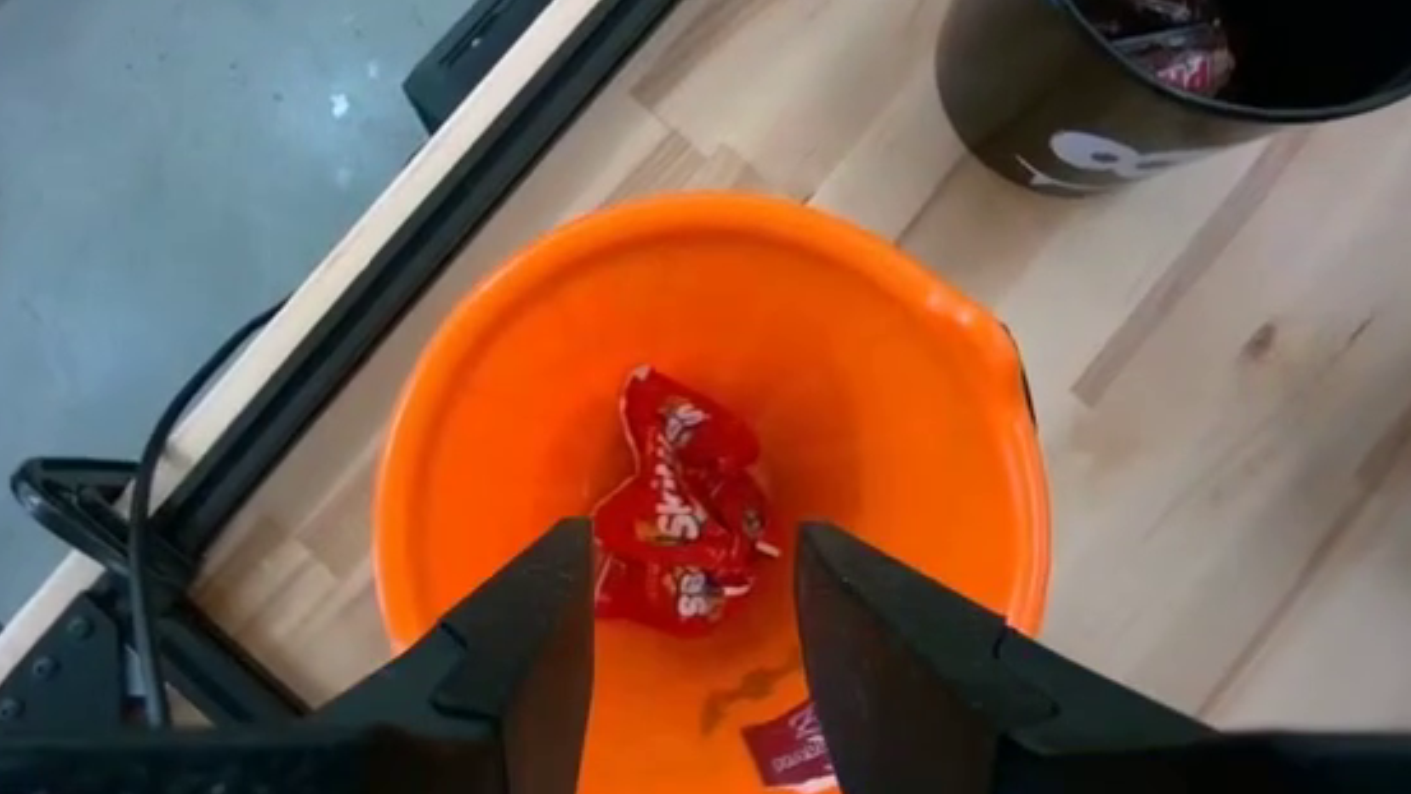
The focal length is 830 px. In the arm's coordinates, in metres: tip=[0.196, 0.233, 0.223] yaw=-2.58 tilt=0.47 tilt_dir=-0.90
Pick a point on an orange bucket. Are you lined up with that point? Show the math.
Orange bucket: pixel (478, 430)
Spot straight below the gripper: (682, 527)
Gap right in the picture: about -0.058 m
Gap up in the picture: about 0.028 m
Picture right, in the arm's axes = (cos(yaw), sin(yaw)) = (cos(-2.58), sin(-2.58)) = (-0.846, -0.533)
Picture up, in the arm's axes = (-sin(yaw), cos(yaw)) = (0.533, -0.846)
Move = gap right * picture right + gap up * picture up = -0.058 * (-0.846, -0.533) + 0.028 * (0.533, -0.846) = (0.064, 0.007) m
New position = tip + move = (0.196, 0.233) + (0.064, 0.007) = (0.260, 0.240) m
Distance to move = sqrt(0.064^2 + 0.007^2) = 0.064 m
Lined up (within 0.02 m)? 0.064 >= 0.02, so no
